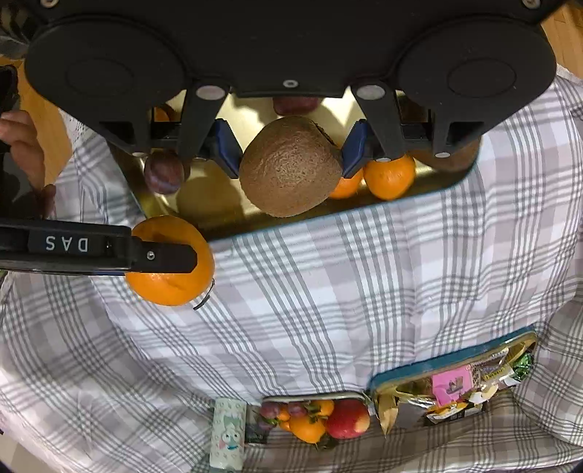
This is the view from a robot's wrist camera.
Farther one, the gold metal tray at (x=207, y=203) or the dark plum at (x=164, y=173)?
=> gold metal tray
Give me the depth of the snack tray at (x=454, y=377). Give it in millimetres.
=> 318
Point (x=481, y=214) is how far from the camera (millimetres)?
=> 209
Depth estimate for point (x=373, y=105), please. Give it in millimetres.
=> 65
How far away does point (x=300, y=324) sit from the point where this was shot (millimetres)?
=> 315
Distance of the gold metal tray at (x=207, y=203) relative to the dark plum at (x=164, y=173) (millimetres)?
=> 54
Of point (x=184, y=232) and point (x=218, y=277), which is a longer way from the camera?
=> point (x=218, y=277)
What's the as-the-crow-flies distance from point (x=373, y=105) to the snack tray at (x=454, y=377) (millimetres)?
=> 428
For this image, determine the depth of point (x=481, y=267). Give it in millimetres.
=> 241
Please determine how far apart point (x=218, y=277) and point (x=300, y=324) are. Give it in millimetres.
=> 113
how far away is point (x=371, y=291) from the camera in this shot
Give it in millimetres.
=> 279
